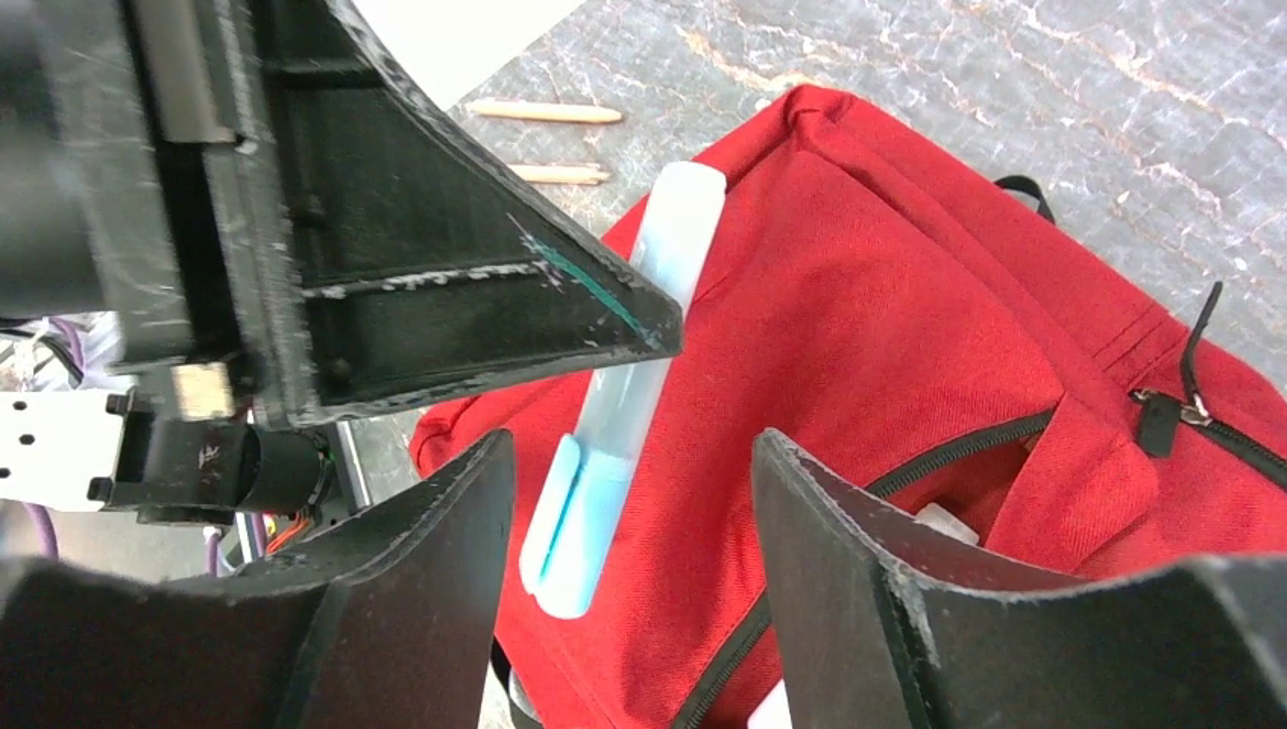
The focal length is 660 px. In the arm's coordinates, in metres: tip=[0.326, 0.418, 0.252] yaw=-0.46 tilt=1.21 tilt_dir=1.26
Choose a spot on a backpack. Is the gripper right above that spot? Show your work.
Backpack: pixel (914, 333)
Going straight down, the gripper lands at: (649, 448)
Offset right in the picture ≈ 0.068 m
Offset up in the picture ≈ 0.054 m
Picture right, in the arm's axes = (cos(yaw), sin(yaw)) = (cos(-0.46), sin(-0.46)) = (0.896, -0.444)
Picture up, in the arm's axes = (-sin(yaw), cos(yaw)) = (0.444, 0.896)
Move = offset right × picture right + offset up × picture up = 0.068 × (0.896, -0.444) + 0.054 × (0.444, 0.896) = (0.085, 0.018) m
Target = tip + move = (0.326, 0.418) + (0.085, 0.018) = (0.411, 0.436) m
Distance to move = √(0.085² + 0.018²) = 0.087 m
Lined up (within 0.02 m)? 0.087 ≥ 0.02, so no
